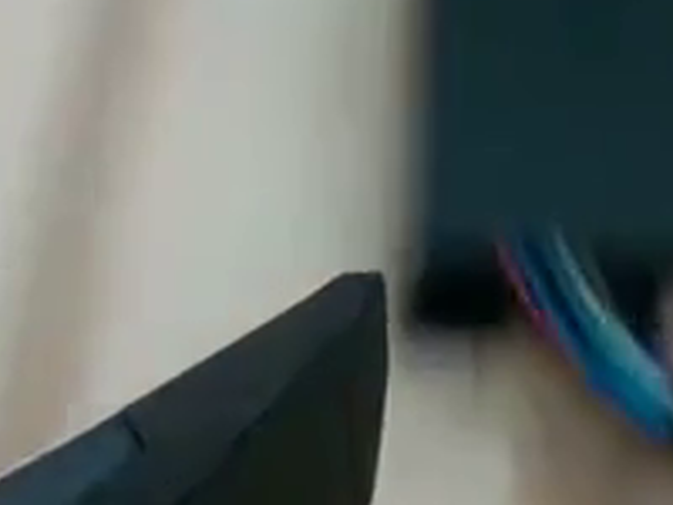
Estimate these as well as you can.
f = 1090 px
Question: From the camera, how far is the point at (385,119)?
Answer: Approx. 8.0 inches.

Question: From the camera, how far is the point at (620,452)?
Answer: Approx. 7.5 inches.

Question: From the camera, how far is the point at (159,415)?
Answer: Approx. 3.1 inches.

Question: From the camera, how far is the point at (543,435)?
Answer: Approx. 7.5 inches.

Question: From the camera, how far is the point at (442,122)?
Answer: Approx. 7.8 inches.

Question: From the camera, how far is the point at (92,392)?
Answer: Approx. 7.4 inches.

